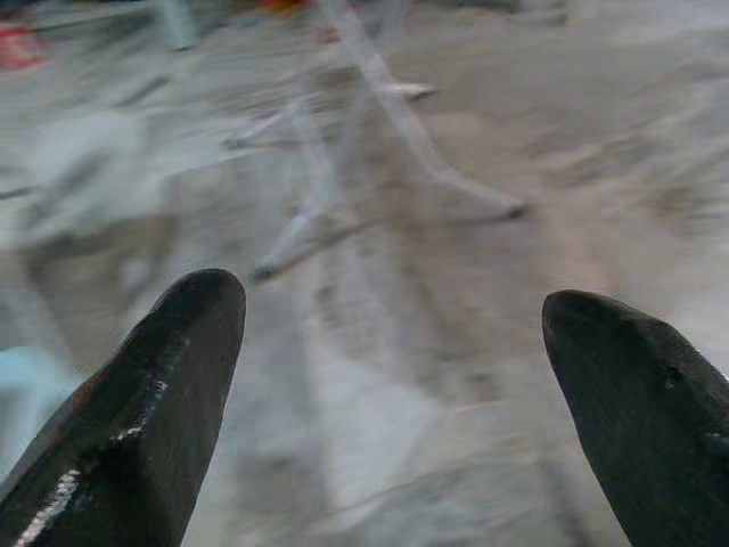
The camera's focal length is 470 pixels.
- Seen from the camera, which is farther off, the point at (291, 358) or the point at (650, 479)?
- It's the point at (291, 358).
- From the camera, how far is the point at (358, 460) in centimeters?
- The camera is 76.9 centimeters from the point at (358, 460).
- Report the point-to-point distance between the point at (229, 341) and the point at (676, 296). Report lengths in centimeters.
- It's about 100.8 centimeters.
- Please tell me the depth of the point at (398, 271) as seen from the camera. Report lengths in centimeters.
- Roughly 98.0 centimeters from the viewpoint.
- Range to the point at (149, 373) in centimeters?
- Roughly 6.1 centimeters.
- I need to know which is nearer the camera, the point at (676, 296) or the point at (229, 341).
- The point at (229, 341) is closest.
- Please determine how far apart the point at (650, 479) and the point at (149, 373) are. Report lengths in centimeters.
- Around 7.2 centimeters, point to point.
